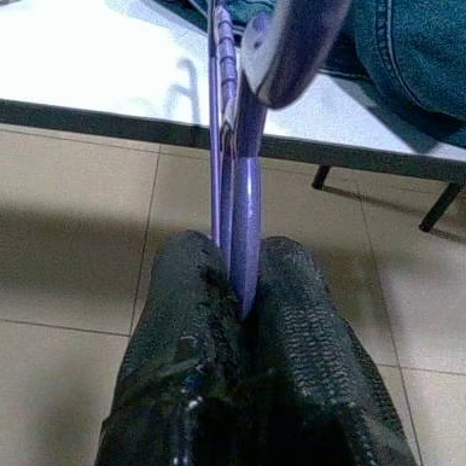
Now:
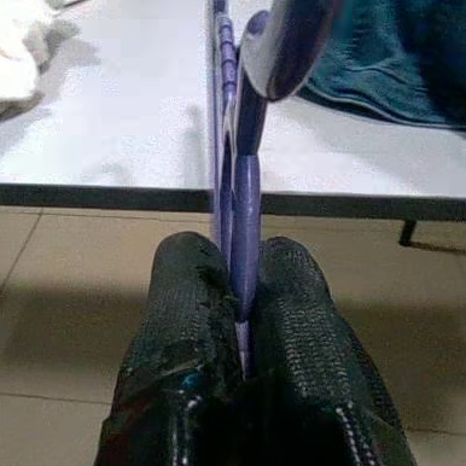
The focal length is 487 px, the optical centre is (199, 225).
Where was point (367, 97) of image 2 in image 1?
hidden
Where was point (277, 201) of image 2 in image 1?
[145, 126]
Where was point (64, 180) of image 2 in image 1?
out of view
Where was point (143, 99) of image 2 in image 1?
[29, 6]
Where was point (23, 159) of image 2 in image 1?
out of view
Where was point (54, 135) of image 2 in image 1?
out of view
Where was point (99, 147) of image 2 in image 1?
out of view
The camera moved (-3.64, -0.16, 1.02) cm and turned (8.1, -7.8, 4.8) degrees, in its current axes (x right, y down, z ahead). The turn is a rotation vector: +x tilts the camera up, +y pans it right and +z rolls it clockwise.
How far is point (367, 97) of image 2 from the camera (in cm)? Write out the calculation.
Same point in image 1: hidden, so can't triangulate
Depth ≈ 30.8 cm
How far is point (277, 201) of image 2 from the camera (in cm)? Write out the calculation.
Same point in image 1: (145, 126)
Lens distortion: small
Corrected for the turn = (145, 126) rotated by (-8.1, 7.8, -4.8) degrees = (207, 199)
Parallax in x = 207 - 277 = -70 px
Pixels from centre = 207 - 199 = 8 px
Depth = (focal length · move right - pixels from centre · move ahead) / parallax = (487 · (-3.64) - 8 · 1.02) / (-70) = (-1772.68 - 8.16) / (-70) = -1780.84 / (-70) = 25.4 cm
